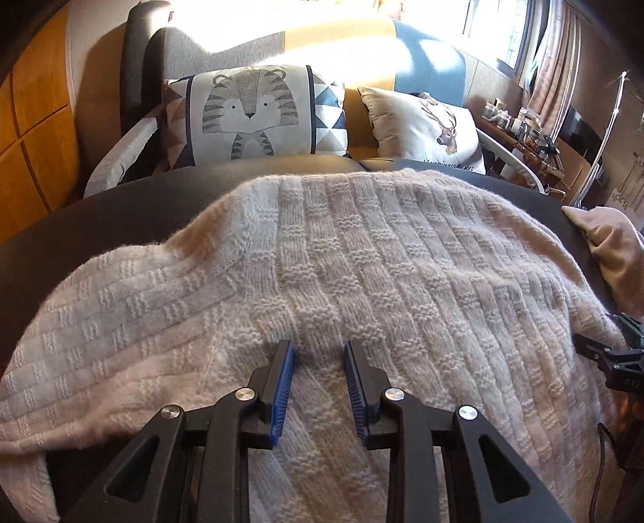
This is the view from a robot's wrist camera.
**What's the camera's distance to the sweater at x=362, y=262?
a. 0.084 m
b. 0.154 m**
b

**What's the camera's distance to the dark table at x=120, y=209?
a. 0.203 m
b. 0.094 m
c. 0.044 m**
a

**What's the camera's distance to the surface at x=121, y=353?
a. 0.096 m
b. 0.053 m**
a

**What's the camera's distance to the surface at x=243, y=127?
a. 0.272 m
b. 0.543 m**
b

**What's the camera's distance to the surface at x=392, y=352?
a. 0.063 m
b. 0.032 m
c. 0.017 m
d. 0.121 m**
d

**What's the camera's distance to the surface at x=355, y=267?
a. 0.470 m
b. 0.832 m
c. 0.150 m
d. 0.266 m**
c

